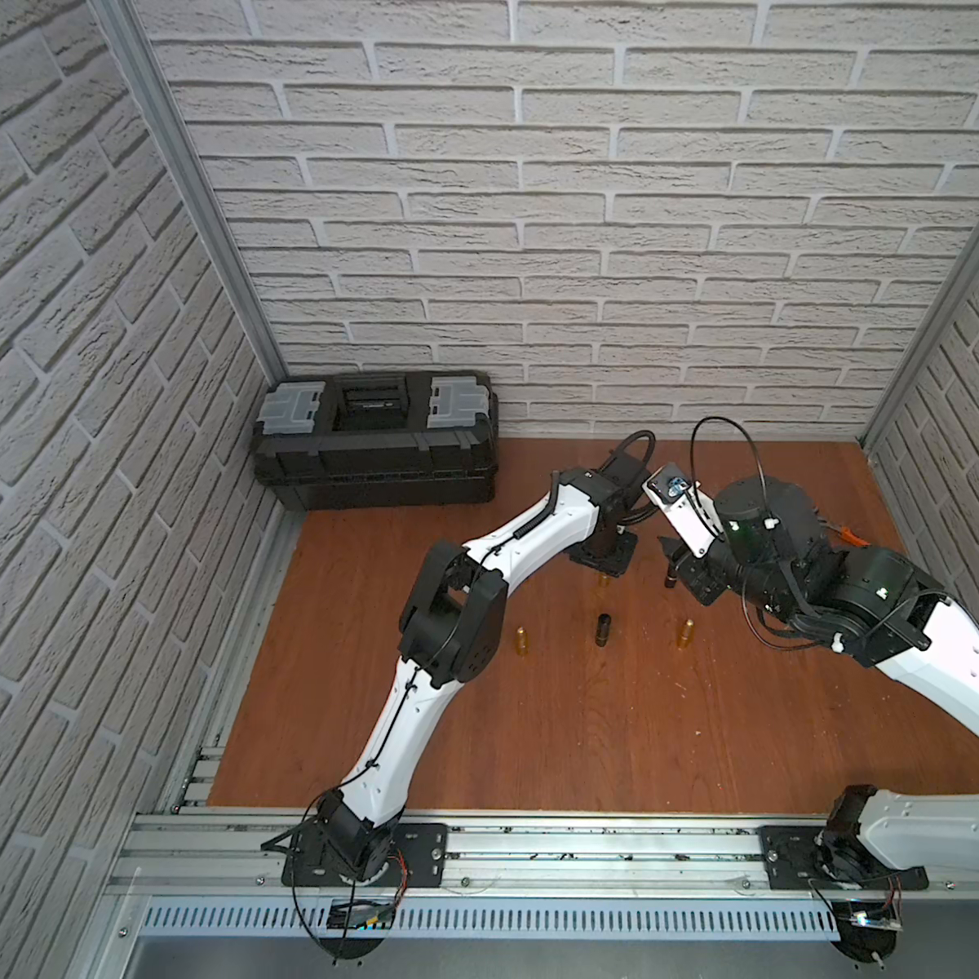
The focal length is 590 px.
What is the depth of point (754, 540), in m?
0.474
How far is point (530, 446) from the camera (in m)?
1.227
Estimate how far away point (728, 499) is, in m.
0.494
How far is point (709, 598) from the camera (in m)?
0.604
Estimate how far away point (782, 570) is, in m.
0.482
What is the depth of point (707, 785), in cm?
81.5
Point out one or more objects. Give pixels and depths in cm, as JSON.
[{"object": "black plastic toolbox", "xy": [383, 437], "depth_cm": 98.2}]
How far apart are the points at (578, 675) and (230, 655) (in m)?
0.580
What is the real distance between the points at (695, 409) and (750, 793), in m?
0.717
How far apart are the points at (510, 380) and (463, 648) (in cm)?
68.8
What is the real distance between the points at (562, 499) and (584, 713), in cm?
36.6
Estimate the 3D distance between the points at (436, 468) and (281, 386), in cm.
31.9
